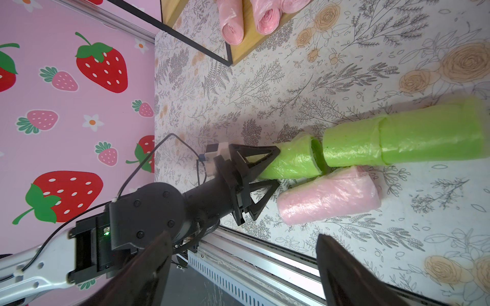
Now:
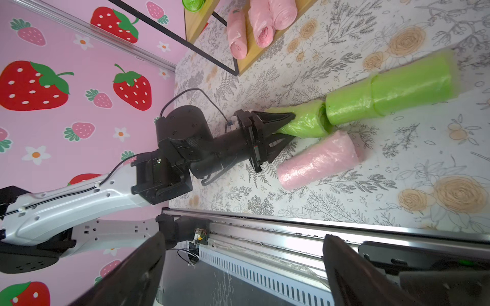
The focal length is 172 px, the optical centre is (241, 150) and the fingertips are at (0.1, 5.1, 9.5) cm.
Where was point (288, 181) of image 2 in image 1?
[290, 217]
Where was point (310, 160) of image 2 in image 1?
[319, 199]
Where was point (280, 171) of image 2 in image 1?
[282, 205]
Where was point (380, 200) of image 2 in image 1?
[400, 259]
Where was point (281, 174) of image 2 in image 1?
[283, 209]
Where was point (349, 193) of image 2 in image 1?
[362, 241]
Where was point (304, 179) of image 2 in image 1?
[310, 217]
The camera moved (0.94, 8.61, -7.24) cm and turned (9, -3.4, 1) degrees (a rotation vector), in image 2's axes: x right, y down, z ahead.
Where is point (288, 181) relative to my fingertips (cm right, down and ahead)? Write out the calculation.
Same point in image 1: (290, 217)
Lens distortion: small
With the camera's turn undone = (290, 217) rotated by (-9, 3.4, -1) degrees = (307, 251)
Shift in y = 251 − 181 = 70 px
Pixels from centre = 251 − 150 = 101 px
Depth = (focal length × move down − pixels from centre × move ahead) ÷ shift = (172 × 8.61 − 101 × (-7.24)) ÷ 70 = (1480.92 − (-731.24)) ÷ 70 = 2212.16 ÷ 70 = 31.6 cm
Right of the camera ≈ 8.6 cm
Down from the camera ≈ 5.4 cm
Offset = (right, down, depth) − fingertips = (8.6, 5.4, 31.6) − (0.1, 5.1, 9.5) = (8.5, 0.3, 22.1) cm
Is that point where the fingertips would close? no
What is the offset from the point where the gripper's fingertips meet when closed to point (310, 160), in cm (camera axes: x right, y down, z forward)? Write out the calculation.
Same point in image 1: (319, 199)
Lens distortion: small
With the camera's turn undone = (319, 199) rotated by (-9, 3.4, -1) degrees = (338, 230)
Shift in y = 230 − 160 = 70 px
Pixels from centre = 230 − 150 = 80 px
Depth = (focal length × move down − pixels from centre × move ahead) ÷ shift = (172 × 8.61 − 80 × (-7.24)) ÷ 70 = (1480.92 − (-579.2)) ÷ 70 = 2060.12 ÷ 70 = 29.4 cm
Right of the camera = (x − centre x) × depth ÷ focal length = (310 − 241) × 29.4 ÷ 172 = 11.8 cm
Down from the camera = (y − centre y) × depth ÷ focal length = (160 − 150) × 29.4 ÷ 172 = 1.7 cm
Offset = (right, down, depth) − fingertips = (11.8, 1.7, 29.4) − (0.1, 5.1, 9.5) = (11.7, -3.4, 19.9) cm
Is that point where the fingertips would close? no
